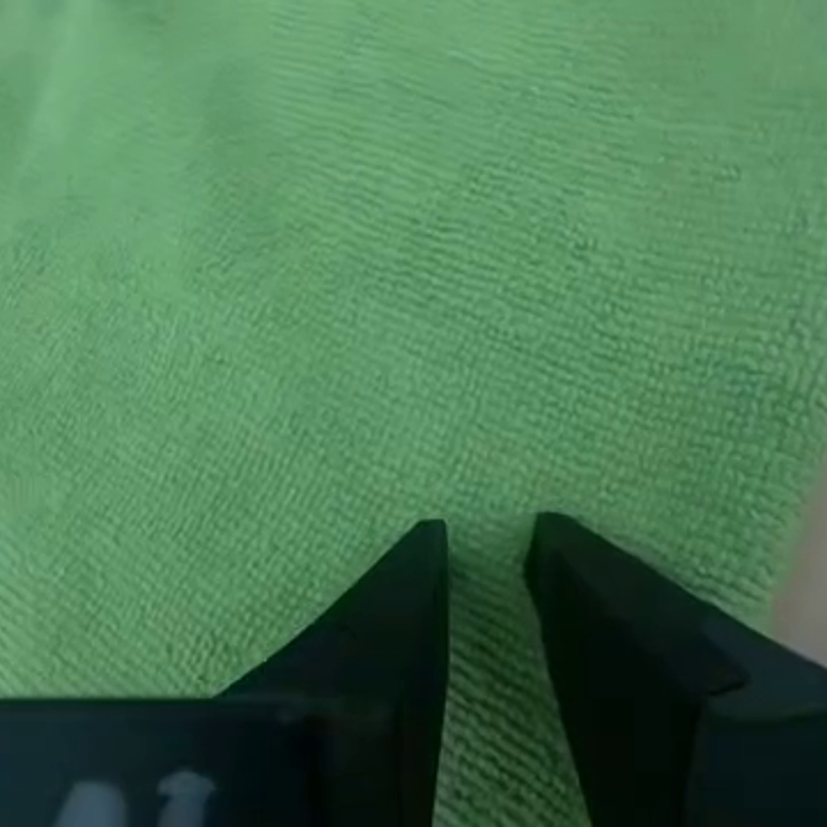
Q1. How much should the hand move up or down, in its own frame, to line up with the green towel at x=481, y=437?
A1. up by 1.5 cm

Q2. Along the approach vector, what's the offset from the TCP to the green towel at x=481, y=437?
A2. approx. 0.7 cm

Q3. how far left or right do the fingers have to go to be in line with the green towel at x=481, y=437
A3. left by 0.1 cm

